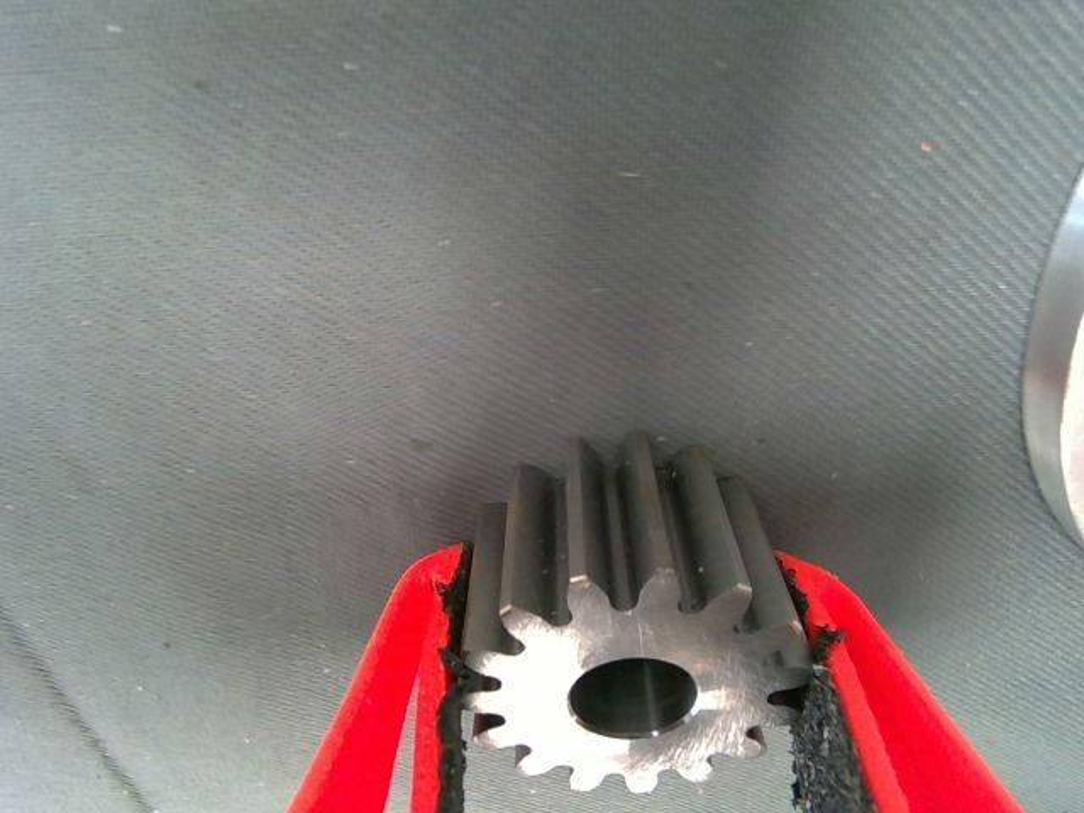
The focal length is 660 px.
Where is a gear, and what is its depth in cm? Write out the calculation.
Location: (634, 636)
Endpoints: (465, 637), (785, 593)
Apparent span = sqrt((785 - 465)**2 + (637 - 593)**2) = 323 px
Physical span ~ 3.7 cm
Distance = focal length * physical span / apparent span = 660 * 3.7 / 323 = 7.6 cm
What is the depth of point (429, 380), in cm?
8.0
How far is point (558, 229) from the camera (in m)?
0.072
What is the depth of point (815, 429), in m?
0.087
